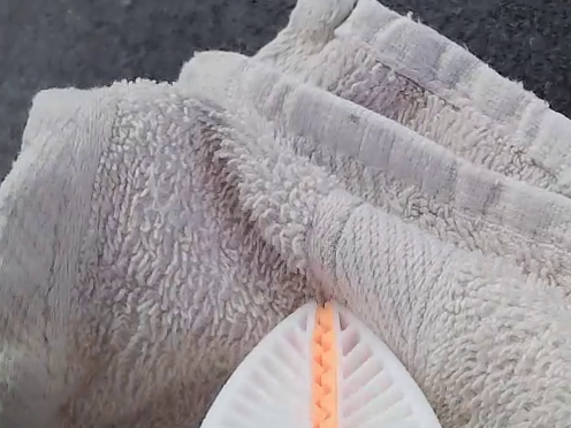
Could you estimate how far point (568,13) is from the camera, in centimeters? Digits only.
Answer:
12.0
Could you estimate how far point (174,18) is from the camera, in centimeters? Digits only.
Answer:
18.4
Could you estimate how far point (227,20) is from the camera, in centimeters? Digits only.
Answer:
17.1
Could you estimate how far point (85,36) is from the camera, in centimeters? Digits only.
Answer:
20.8
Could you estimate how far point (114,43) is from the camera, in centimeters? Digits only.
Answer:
19.6
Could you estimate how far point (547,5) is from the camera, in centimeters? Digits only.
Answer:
12.3
